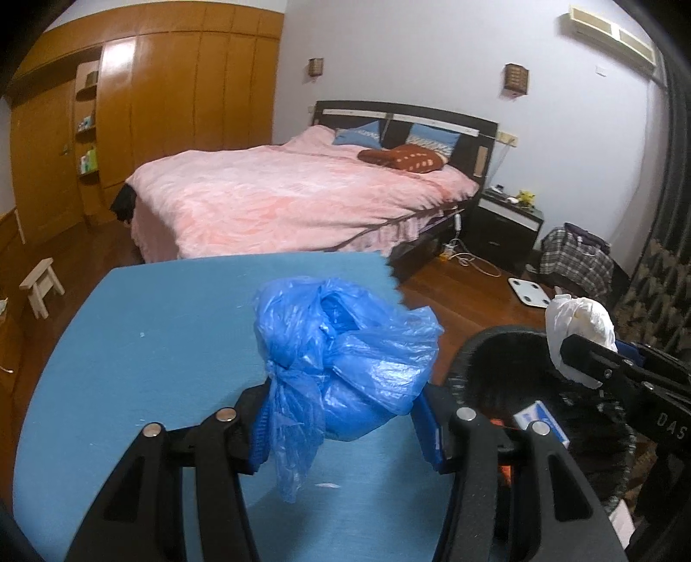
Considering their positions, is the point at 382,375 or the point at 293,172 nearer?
the point at 382,375

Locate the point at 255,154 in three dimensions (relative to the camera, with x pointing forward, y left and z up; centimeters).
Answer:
(149.3, 58.7, 91.4)

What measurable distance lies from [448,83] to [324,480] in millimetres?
2494

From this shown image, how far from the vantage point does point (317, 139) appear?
6.860ft

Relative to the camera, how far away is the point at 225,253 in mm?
530

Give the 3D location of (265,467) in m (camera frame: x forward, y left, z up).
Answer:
(0.191, 0.071, -0.154)

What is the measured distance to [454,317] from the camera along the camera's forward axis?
118.3 centimetres

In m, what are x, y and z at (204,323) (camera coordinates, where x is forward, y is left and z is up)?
(0.327, 0.194, -0.040)

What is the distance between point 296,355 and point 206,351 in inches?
10.18

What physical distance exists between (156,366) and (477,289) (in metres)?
1.517

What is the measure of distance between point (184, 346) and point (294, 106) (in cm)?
334.9

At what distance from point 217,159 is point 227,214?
1.053 metres

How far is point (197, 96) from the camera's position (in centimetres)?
196.4

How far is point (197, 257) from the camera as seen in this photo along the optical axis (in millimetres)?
507

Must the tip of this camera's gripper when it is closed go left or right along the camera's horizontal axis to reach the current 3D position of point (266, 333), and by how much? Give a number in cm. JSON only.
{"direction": "left", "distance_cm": 2.8}

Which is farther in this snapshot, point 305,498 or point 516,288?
point 516,288

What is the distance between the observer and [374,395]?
0.088 m

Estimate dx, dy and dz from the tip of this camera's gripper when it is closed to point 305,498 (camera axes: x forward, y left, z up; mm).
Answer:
(43, 33, -137)

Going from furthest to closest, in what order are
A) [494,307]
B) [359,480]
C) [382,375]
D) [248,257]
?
[494,307]
[248,257]
[359,480]
[382,375]

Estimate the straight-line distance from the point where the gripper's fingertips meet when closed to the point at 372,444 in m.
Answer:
0.145

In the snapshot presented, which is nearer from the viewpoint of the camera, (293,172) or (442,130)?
(293,172)

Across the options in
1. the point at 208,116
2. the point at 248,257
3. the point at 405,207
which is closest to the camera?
the point at 248,257

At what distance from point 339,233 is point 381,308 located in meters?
0.701

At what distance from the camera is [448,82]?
1.540 m

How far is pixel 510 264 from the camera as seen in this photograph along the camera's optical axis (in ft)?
5.240

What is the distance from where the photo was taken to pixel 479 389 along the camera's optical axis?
33.7cm

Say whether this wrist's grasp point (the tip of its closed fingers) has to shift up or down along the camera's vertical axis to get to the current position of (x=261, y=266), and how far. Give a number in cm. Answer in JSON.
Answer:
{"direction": "up", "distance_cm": 8.5}
